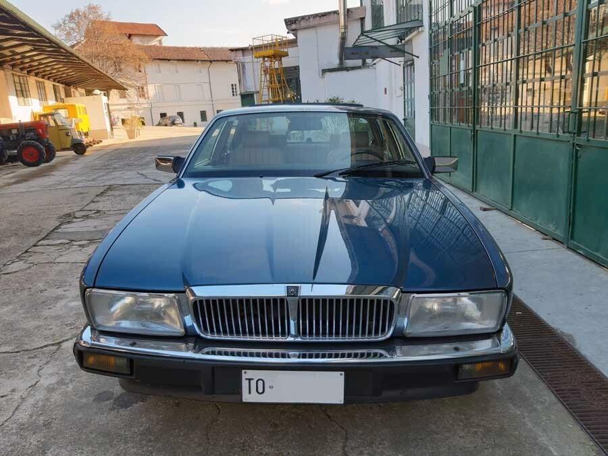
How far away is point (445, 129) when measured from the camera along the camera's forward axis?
8.23m

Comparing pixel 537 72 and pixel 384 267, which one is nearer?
pixel 384 267

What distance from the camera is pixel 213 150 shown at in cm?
337

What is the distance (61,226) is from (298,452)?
5514 mm

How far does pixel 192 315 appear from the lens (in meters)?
1.86

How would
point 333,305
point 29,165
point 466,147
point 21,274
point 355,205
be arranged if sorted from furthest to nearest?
point 29,165 → point 466,147 → point 21,274 → point 355,205 → point 333,305

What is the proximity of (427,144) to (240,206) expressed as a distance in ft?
33.4

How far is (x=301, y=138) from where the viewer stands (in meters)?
3.27

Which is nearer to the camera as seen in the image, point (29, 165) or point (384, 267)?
point (384, 267)

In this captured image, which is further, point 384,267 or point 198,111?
point 198,111

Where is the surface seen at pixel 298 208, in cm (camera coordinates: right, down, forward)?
(-3, -10, 242)

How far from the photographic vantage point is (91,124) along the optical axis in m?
27.3

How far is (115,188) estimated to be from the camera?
9641mm

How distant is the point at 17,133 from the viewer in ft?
49.3

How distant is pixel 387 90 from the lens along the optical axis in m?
18.0

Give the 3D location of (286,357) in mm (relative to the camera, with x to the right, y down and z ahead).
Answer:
(-64, 483, 1785)

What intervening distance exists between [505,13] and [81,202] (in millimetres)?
7024

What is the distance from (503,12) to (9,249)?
632 centimetres

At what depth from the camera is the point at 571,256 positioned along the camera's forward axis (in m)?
4.25

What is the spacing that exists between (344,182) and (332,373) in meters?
1.40

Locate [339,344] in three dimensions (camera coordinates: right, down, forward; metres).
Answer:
(0.14, 0.45, 1.83)

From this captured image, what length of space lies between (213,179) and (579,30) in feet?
10.9

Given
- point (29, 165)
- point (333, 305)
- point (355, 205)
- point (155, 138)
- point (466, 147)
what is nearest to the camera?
point (333, 305)
